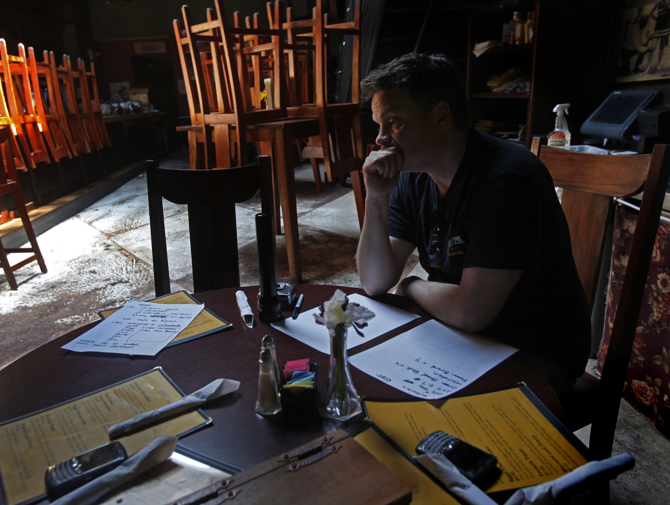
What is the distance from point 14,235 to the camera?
142 inches

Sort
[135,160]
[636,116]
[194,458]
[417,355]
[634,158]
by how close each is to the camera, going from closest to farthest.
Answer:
[194,458] < [417,355] < [634,158] < [636,116] < [135,160]

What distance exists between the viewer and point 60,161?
16.9 feet

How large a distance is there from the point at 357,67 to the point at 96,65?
9.66m

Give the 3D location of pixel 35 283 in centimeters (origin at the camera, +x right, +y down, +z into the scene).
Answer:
(-205, 21, 303)

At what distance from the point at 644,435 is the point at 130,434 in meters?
1.65

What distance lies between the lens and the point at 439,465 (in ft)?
1.72

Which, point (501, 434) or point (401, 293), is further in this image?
point (401, 293)

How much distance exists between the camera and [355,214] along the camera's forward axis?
4.14 m

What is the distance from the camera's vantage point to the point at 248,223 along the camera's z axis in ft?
13.3

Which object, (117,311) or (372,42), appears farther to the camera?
(372,42)

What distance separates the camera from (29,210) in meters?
4.36

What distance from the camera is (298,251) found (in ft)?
9.05

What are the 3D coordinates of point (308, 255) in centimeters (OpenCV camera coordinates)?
(-20, 2, 326)

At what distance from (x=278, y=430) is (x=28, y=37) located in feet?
31.0

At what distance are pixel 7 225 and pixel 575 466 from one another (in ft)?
14.8

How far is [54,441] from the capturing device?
64 centimetres

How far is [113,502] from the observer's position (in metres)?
0.52

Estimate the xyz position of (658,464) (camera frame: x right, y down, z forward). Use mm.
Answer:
(1013, 664, 1384)

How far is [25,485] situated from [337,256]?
2698 millimetres

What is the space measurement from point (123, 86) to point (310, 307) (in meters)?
11.6

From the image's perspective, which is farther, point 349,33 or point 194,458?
point 349,33

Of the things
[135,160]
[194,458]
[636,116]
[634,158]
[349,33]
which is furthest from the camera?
[135,160]
